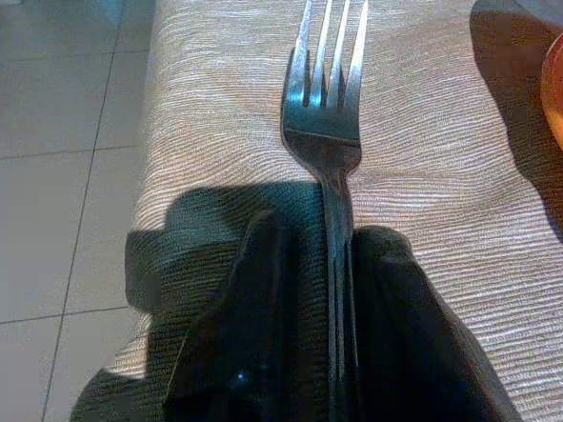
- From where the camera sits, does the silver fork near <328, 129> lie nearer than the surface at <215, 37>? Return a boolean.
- True
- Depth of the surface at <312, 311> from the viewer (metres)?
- About 0.092 m.
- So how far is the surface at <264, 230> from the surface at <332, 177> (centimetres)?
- About 3.8 cm.
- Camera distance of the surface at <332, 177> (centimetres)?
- About 11.9 cm.
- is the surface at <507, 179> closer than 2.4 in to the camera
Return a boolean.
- False
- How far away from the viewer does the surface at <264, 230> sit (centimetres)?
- About 9.0 cm.
